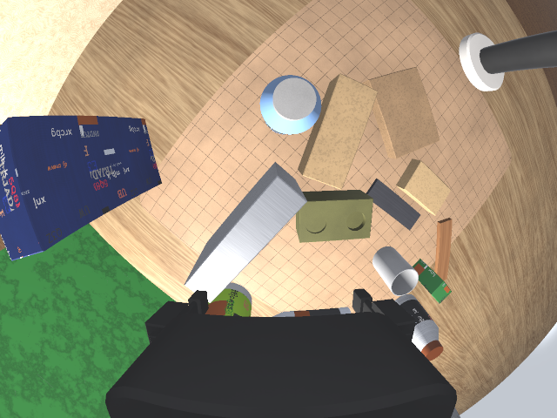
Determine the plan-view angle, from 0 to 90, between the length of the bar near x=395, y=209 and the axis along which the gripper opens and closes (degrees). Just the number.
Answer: 33
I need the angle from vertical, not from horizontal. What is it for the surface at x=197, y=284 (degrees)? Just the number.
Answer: 90
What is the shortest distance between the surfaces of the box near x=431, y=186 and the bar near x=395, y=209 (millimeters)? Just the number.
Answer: 9
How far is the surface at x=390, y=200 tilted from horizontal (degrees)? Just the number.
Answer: 0
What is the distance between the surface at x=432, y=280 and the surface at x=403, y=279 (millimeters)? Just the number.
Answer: 43
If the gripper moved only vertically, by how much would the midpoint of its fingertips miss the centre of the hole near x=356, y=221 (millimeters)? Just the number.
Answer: 89
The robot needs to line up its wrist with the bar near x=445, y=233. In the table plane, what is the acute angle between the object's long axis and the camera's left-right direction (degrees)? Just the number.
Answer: 76
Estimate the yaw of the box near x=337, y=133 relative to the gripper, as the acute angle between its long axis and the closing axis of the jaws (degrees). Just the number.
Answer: 70
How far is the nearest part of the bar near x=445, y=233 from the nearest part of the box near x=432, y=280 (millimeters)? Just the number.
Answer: 13
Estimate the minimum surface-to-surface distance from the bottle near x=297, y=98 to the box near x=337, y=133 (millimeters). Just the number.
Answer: 9
